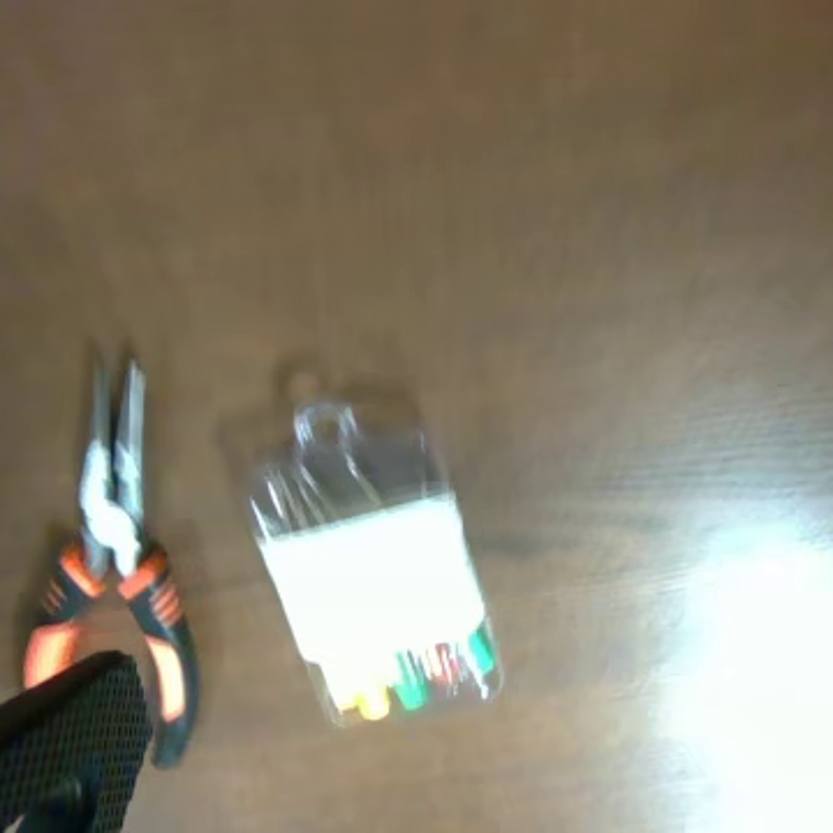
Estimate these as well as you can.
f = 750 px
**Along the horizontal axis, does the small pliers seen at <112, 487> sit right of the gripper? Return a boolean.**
False

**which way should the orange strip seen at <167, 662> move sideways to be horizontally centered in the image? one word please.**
right

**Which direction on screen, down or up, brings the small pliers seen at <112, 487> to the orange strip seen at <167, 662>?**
down

